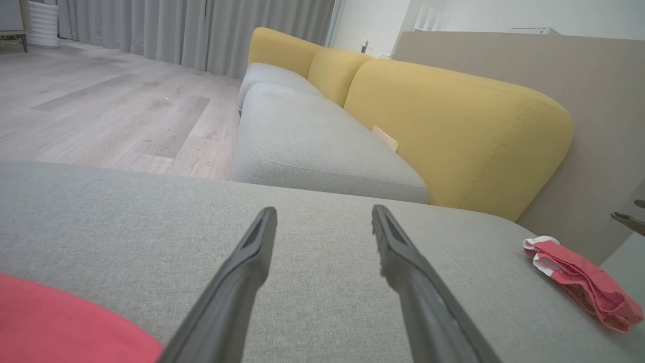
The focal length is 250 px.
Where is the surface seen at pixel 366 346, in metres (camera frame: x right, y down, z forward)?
(0.036, 0.126, 0.199)

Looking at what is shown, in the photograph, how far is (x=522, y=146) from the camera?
0.638 meters

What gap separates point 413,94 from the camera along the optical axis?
961 millimetres

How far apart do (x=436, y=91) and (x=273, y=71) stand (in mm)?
1546

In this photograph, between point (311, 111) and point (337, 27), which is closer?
point (311, 111)

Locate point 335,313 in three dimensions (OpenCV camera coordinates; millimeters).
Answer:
(12, 108, 217)

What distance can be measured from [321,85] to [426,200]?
5.297 ft

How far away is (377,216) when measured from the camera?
9.7 centimetres

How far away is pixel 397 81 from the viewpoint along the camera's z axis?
1.083 meters

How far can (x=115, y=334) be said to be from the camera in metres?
0.148

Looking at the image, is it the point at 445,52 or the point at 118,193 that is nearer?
the point at 118,193

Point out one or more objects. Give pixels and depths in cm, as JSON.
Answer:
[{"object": "beige panel", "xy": [579, 101], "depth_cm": 70.6}]

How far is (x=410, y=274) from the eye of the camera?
7.1 centimetres

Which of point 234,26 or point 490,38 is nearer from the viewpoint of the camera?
point 490,38

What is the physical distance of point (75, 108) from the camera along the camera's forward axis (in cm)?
122.9

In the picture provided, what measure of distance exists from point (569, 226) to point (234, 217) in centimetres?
93.4

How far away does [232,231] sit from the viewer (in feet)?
0.889

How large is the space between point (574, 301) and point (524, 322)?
16.4 cm
